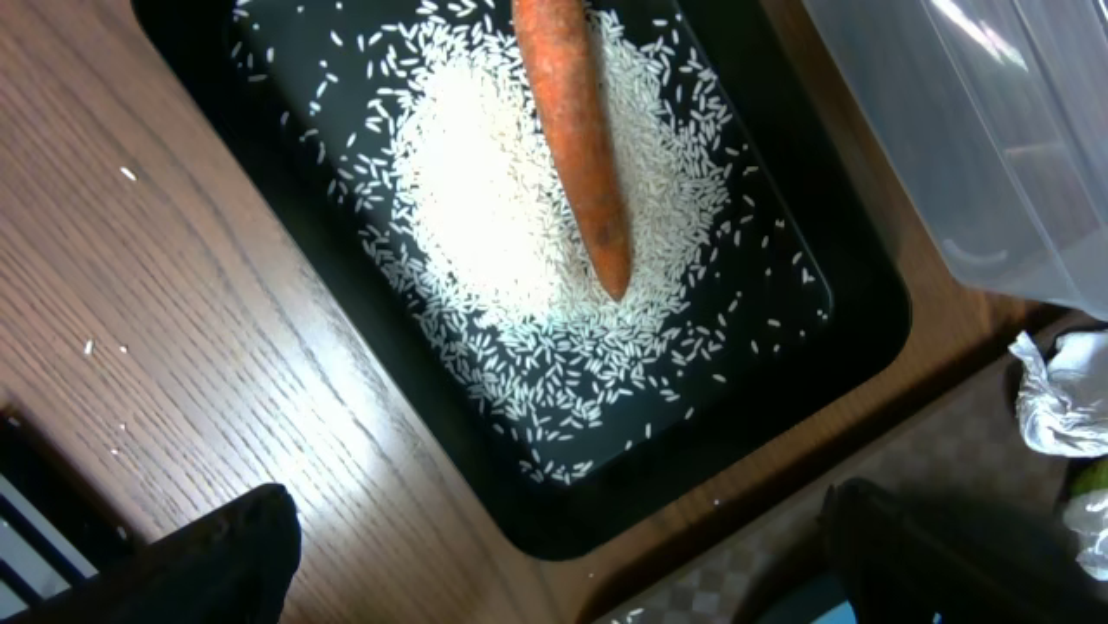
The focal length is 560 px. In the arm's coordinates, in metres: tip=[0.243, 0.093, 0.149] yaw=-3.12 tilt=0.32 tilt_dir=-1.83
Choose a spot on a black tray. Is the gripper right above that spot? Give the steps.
Black tray: at (560, 520)
Where the gripper would land: (523, 337)
Offset right in the picture ≈ 0.016 m
Offset up in the picture ≈ -0.080 m
Picture right, in the arm's axes = (cos(yaw), sin(yaw)) = (cos(-3.12), sin(-3.12)) = (-1.000, -0.022)
Picture up, in the arm's axes = (-sin(yaw), cos(yaw)) = (0.022, -1.000)
Move = offset right × picture right + offset up × picture up = 0.016 × (-1.000, -0.022) + (-0.080) × (0.022, -1.000) = (-0.018, 0.080) m
New position = tip + move = (0.243, 0.093) + (-0.018, 0.080) = (0.225, 0.173) m
Length of the move = √((-0.018)² + 0.080²) = 0.082 m
Lined up (within 0.02 m)? 0.082 ≥ 0.02, so no
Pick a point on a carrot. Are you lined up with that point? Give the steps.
Carrot: at (551, 28)
Where the gripper would land: (523, 337)
Offset right in the picture ≈ 0.009 m
Offset up in the picture ≈ 0.120 m
Picture right, in the arm's axes = (cos(yaw), sin(yaw)) = (cos(-3.12), sin(-3.12)) = (-1.000, -0.022)
Picture up, in the arm's axes = (-sin(yaw), cos(yaw)) = (0.022, -1.000)
Move = offset right × picture right + offset up × picture up = 0.009 × (-1.000, -0.022) + 0.120 × (0.022, -1.000) = (-0.006, -0.120) m
New position = tip + move = (0.243, 0.093) + (-0.006, -0.120) = (0.237, -0.027) m
Length of the move = √((-0.006)² + (-0.120)²) = 0.120 m
Lined up (within 0.02 m)? 0.120 ≥ 0.02, so no
